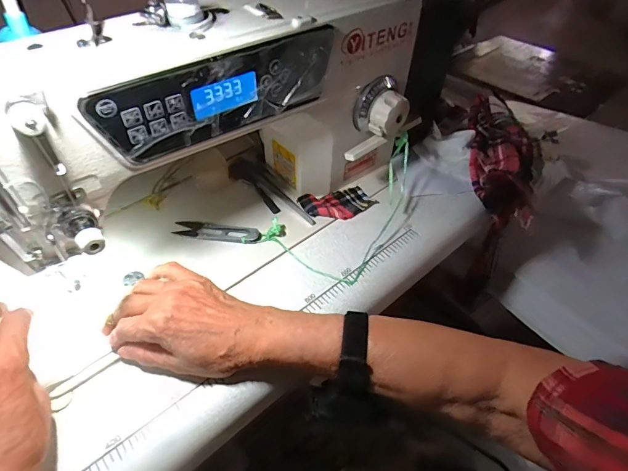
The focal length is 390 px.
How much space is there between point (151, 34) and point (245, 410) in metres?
0.303

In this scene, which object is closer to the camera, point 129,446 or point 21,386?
point 21,386

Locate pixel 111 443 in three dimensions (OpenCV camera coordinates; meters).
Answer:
(-0.156, 0.160, 0.302)

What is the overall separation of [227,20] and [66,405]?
1.097 ft

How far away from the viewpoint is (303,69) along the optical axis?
33.6 centimetres

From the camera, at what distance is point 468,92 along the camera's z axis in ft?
4.148

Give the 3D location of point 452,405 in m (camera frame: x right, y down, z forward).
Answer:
(0.110, 0.135, 0.311)

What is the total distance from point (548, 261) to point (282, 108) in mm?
474

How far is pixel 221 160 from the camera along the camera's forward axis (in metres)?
0.502

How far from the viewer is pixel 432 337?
31.8 centimetres

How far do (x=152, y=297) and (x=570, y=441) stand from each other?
31.8 centimetres

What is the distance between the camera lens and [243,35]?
0.299 metres

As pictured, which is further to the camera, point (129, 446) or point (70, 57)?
point (129, 446)

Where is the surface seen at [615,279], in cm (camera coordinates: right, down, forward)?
(41.3, 6.0, 53.7)

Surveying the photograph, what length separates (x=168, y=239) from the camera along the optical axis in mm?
434

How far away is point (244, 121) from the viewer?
0.331 m

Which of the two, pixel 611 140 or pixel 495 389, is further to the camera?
pixel 611 140

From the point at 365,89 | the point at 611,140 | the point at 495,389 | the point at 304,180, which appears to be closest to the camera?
the point at 495,389

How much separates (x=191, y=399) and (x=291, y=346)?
95mm

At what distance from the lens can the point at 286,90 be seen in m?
0.338

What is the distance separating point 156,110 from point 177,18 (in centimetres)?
7.3

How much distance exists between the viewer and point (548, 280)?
0.587 metres

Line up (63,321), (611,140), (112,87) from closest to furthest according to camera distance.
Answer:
(112,87)
(63,321)
(611,140)
